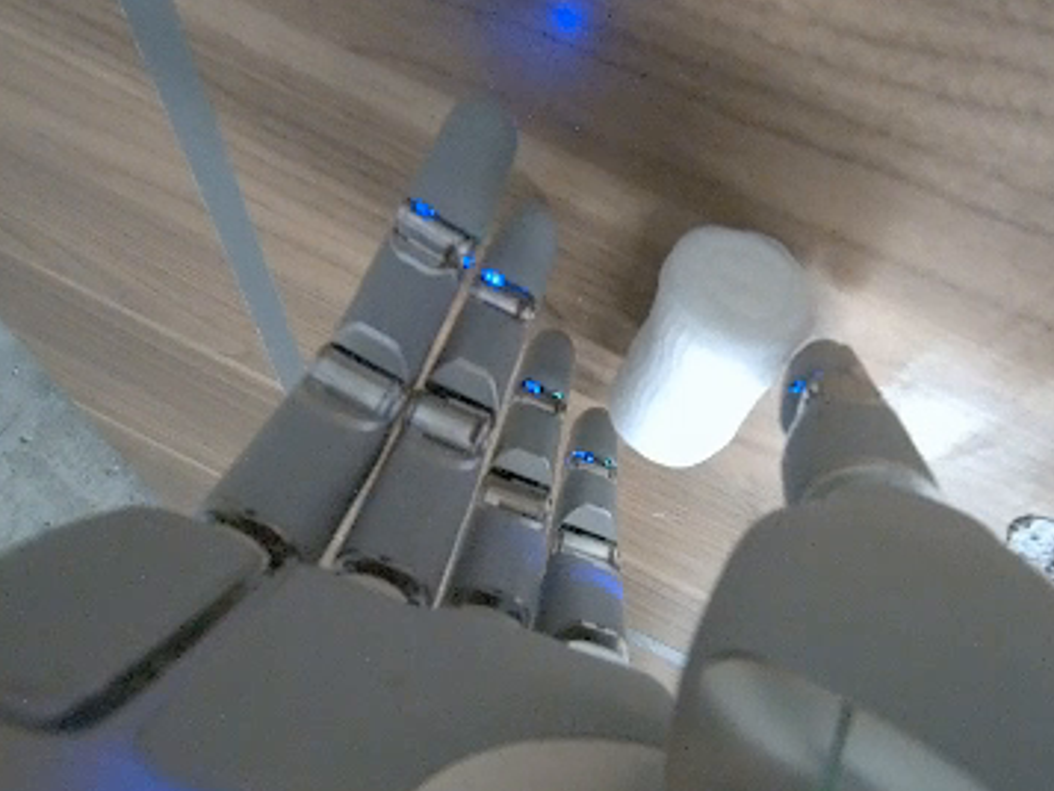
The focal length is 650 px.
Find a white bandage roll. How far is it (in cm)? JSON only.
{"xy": [730, 314], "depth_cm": 13.3}
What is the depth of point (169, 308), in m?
0.29
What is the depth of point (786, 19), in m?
0.11
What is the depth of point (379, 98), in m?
0.16
